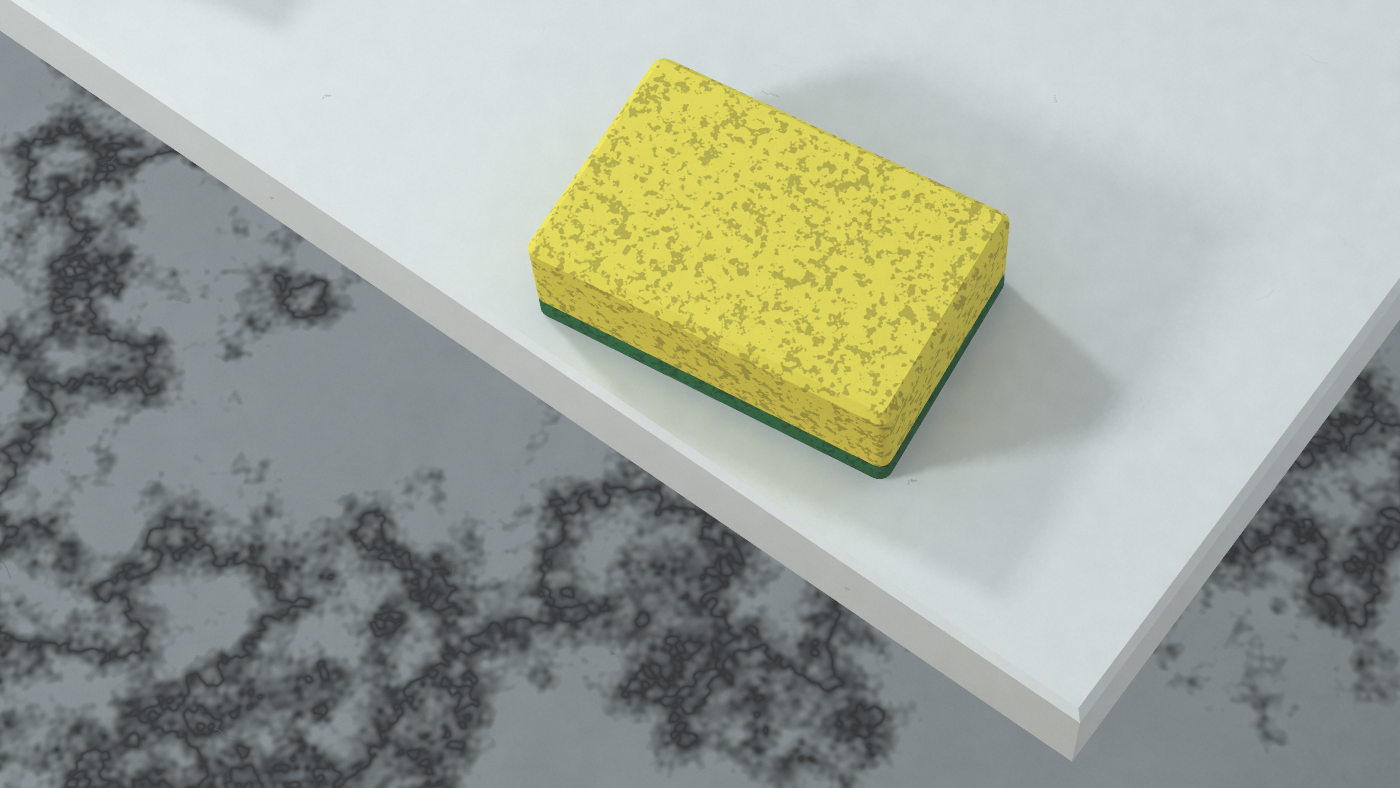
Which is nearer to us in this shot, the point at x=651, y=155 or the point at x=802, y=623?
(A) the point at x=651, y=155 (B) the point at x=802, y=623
A
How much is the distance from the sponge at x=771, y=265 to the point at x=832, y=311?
1.9 centimetres
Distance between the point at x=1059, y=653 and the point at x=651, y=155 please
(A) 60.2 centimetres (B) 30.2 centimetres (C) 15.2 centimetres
C
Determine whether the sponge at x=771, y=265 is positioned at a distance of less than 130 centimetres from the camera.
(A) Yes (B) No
A
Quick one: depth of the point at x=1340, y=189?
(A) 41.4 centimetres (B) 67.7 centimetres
B
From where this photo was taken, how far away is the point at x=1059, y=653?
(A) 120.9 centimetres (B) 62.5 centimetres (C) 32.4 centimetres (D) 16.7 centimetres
B
